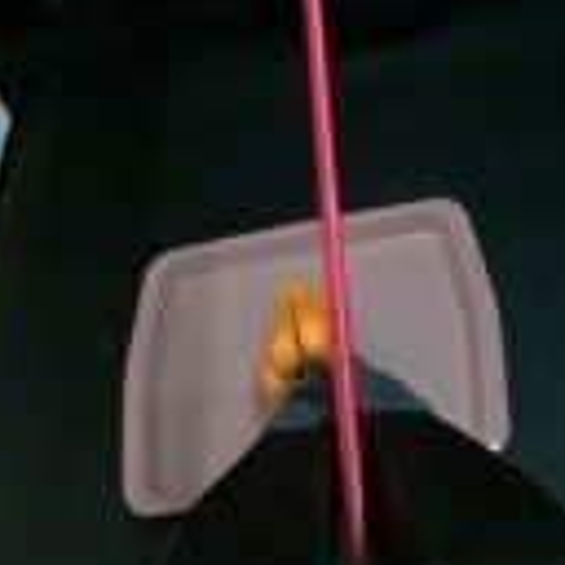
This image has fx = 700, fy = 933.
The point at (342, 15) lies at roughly 57 cm from the camera.
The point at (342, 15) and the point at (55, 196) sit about 26 cm from each other.
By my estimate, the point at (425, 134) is 52 cm from the camera.
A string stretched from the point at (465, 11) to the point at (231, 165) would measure 23 cm.
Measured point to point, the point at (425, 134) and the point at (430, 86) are 5 cm apart.
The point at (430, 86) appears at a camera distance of 54 cm.
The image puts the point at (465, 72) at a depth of 54 cm.
